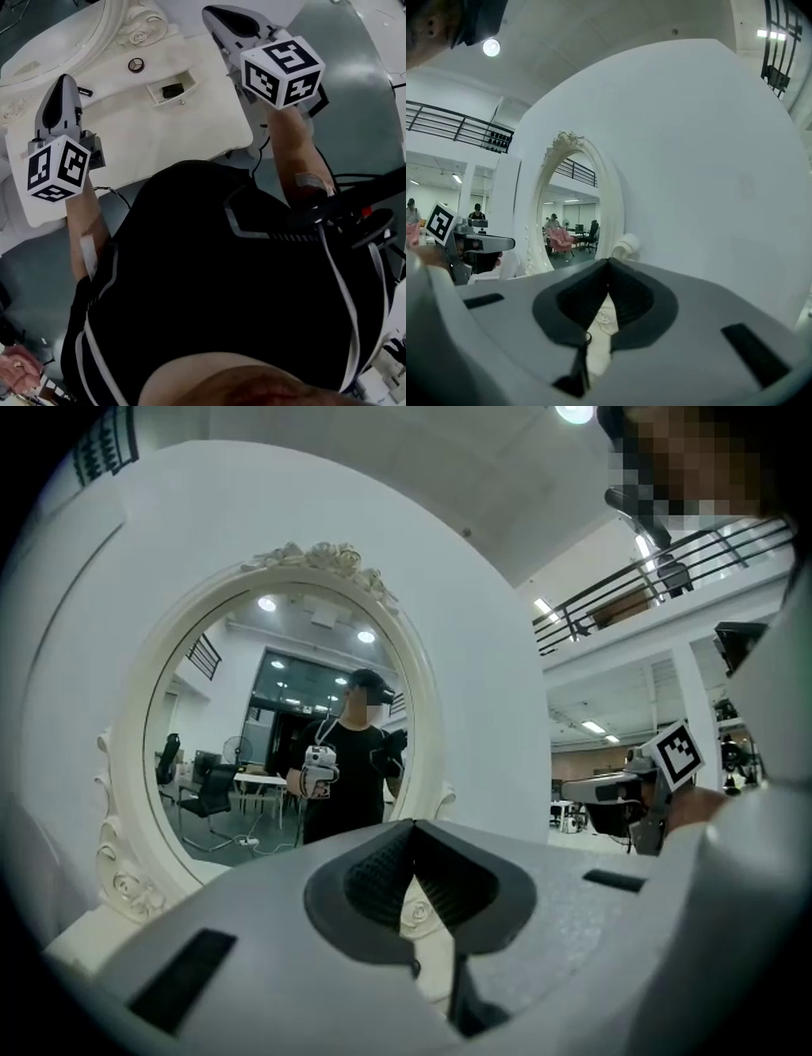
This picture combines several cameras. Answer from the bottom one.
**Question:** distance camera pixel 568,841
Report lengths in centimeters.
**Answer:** approximately 319 centimeters

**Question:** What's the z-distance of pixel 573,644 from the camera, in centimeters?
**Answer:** approximately 206 centimeters

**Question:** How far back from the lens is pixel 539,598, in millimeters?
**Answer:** approximately 3968 millimeters

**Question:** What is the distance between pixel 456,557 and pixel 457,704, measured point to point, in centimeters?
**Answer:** approximately 59 centimeters

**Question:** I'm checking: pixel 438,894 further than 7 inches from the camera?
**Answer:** no

